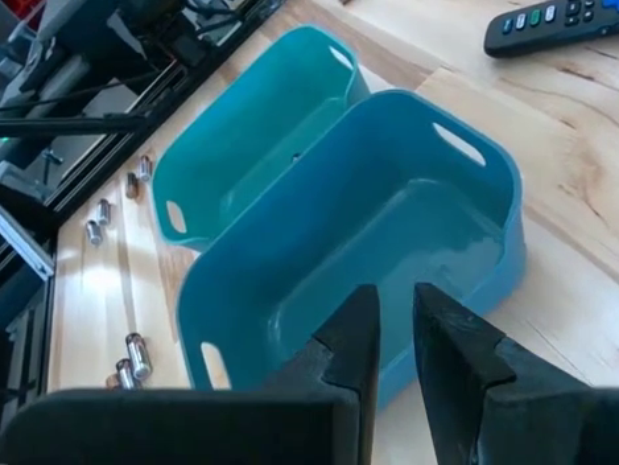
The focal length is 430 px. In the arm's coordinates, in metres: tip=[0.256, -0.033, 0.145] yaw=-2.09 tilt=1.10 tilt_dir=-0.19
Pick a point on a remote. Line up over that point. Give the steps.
Remote: pixel (587, 15)
Going straight down, the gripper lands at: (537, 423)
Offset right in the image ≈ 0.102 m
Offset up in the image ≈ 0.245 m
Image right, in the arm's axes = (cos(yaw), sin(yaw)) = (cos(-2.09), sin(-2.09)) = (-0.496, -0.868)
Image up, in the arm's axes = (-sin(yaw), cos(yaw)) = (0.868, -0.496)
Move = offset right × image right + offset up × image up = 0.102 × (-0.496, -0.868) + 0.245 × (0.868, -0.496) = (0.162, -0.210) m
Goal = tip + move = (0.256, -0.033) + (0.162, -0.210) = (0.418, -0.243) m
Distance to move = √(0.162² + (-0.210)²) = 0.265 m
Lined up before moving (within 0.02 m)? 0.265 ≥ 0.02, so no
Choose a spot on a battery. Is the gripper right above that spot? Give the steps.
Battery: pixel (136, 345)
Going straight down, the gripper lands at: (537, 423)
Offset right in the image ≈ -0.340 m
Offset up in the image ≈ 0.105 m
Image right, in the arm's axes = (cos(yaw), sin(yaw)) = (cos(-2.09), sin(-2.09)) = (-0.496, -0.868)
Image up, in the arm's axes = (-sin(yaw), cos(yaw)) = (0.868, -0.496)
Move = offset right × image right + offset up × image up = -0.340 × (-0.496, -0.868) + 0.105 × (0.868, -0.496) = (0.260, 0.243) m
Goal = tip + move = (0.256, -0.033) + (0.260, 0.243) = (0.516, 0.210) m
Distance to move = √(0.260² + 0.243²) = 0.356 m
Lined up (within 0.02 m)? 0.356 ≥ 0.02, so no
